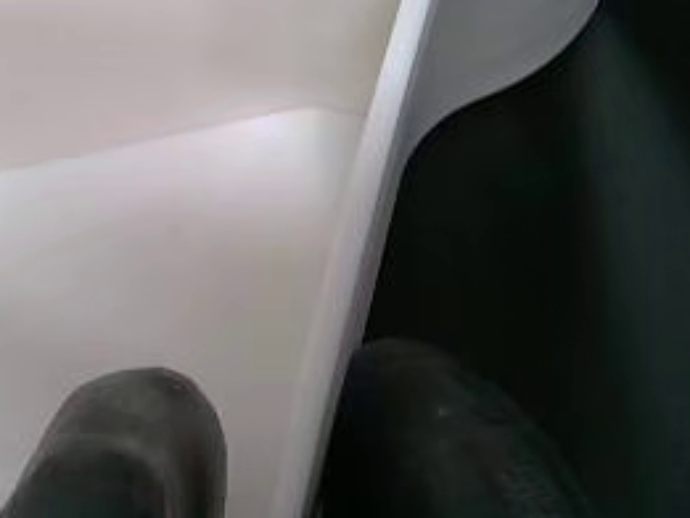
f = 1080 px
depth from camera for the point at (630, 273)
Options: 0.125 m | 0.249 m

0.125 m

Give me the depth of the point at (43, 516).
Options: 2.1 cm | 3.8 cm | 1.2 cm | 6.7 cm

6.7 cm

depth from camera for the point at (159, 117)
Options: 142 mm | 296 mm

142 mm

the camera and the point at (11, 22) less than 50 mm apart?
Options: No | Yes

No

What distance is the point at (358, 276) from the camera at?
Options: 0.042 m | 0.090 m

0.090 m

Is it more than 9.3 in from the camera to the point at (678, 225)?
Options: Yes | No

No

